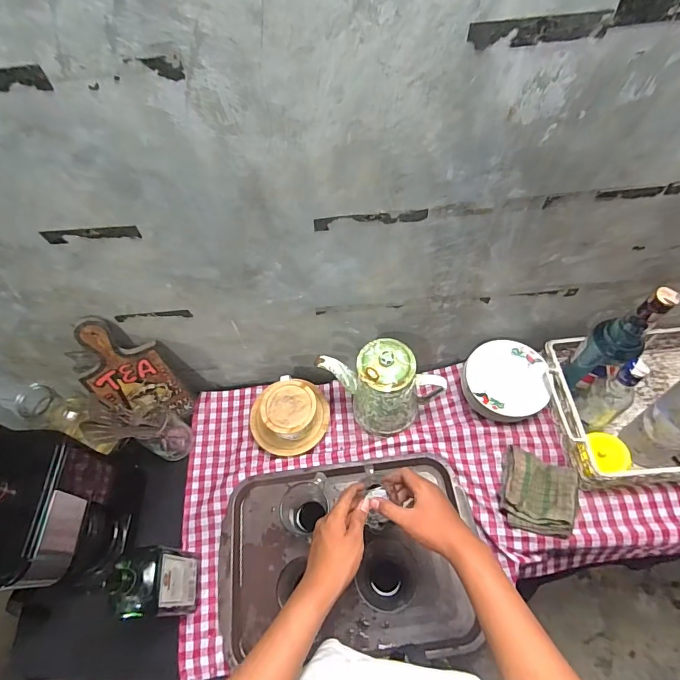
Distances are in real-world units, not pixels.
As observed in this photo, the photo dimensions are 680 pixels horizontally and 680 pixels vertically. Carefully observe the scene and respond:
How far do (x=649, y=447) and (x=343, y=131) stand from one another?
2.227ft

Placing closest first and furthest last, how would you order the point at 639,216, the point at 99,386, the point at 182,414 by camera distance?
the point at 639,216, the point at 99,386, the point at 182,414

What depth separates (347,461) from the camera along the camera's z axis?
2.563 feet

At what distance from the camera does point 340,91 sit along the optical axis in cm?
39.9

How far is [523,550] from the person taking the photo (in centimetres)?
68.1

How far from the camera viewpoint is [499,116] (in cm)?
43.1

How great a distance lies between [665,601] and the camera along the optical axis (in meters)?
1.279

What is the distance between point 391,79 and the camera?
392mm

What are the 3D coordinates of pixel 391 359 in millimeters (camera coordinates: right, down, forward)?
(83, 31, 666)

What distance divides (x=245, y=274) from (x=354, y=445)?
408 millimetres

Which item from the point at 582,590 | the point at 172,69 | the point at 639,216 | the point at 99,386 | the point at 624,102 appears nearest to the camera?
the point at 172,69

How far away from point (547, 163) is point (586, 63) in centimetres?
10.8

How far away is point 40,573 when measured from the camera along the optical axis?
55.1cm

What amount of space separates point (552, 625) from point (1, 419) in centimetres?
161.7

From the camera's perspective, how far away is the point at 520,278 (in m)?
0.668

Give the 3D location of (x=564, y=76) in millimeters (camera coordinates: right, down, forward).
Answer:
(217, -254, 400)

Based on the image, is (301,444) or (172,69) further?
(301,444)

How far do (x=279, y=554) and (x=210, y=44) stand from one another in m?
0.741

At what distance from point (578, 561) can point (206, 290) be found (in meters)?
0.795

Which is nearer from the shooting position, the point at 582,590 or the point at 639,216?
the point at 639,216

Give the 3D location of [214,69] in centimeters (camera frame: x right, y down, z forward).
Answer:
(-11.4, -24.7, 37.7)

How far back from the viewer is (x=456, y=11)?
0.349m
